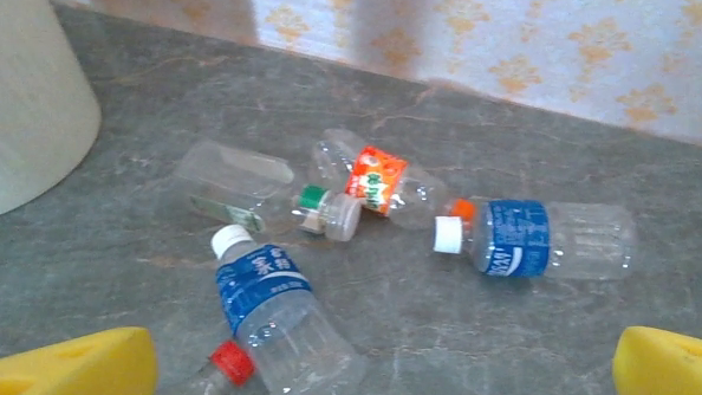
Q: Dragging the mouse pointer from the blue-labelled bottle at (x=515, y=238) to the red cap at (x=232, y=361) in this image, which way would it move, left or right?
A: left
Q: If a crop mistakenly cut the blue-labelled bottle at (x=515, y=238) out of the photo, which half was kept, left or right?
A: left
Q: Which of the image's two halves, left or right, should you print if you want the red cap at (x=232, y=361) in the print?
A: left
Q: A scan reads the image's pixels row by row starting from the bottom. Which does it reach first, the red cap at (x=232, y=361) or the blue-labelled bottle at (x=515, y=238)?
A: the red cap
